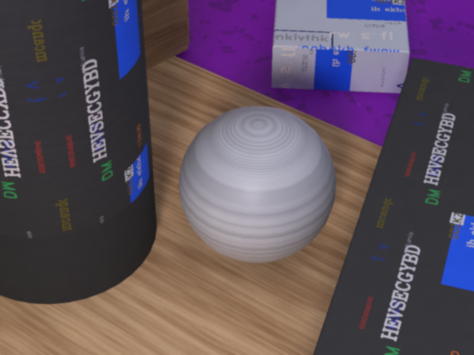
- Guess how far the box at (341, 45) is from the lens.
- 53.9cm
- How far off is the ball at (257, 184) from whoever took this picture?
- 41.7cm
- Find the depth of pixel (236, 7).
- 61.4cm
- Estimate how far from the lens pixel (111, 42) is.
- 37.5cm
- Give the 3D distance separating the ball at (257, 184) and pixel (451, 146).
- 8.4cm
